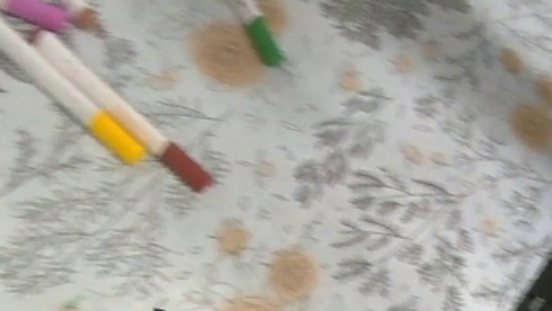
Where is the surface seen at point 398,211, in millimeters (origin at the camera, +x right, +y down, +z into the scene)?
(76, 34, 411)

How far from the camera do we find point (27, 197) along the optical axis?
0.355m

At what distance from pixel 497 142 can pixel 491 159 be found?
1.6cm

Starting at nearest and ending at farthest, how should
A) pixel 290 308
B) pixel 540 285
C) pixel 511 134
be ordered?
pixel 290 308, pixel 540 285, pixel 511 134

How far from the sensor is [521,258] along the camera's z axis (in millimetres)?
420

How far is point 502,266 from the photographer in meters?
0.413

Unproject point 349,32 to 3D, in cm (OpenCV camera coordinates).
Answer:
(5.1, -8.2, 46.4)

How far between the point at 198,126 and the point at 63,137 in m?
0.071

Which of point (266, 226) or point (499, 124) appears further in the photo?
point (499, 124)

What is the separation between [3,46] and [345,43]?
20.2 centimetres

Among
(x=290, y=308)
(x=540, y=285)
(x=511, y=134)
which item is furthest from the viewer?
(x=511, y=134)

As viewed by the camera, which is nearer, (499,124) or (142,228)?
(142,228)

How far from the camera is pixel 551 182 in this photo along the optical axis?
0.455 meters

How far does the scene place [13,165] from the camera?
0.361 m

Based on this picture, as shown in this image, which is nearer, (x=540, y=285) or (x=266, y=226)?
(x=266, y=226)

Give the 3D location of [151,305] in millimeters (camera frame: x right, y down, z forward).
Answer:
(-61, 76, 345)

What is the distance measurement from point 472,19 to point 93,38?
0.881 ft

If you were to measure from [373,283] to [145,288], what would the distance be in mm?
127

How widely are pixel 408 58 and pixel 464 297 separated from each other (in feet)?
0.560

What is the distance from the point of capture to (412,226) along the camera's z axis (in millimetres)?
408

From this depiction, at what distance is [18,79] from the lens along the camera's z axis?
0.383 meters

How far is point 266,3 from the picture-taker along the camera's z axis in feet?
1.490

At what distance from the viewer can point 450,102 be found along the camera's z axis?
462 mm
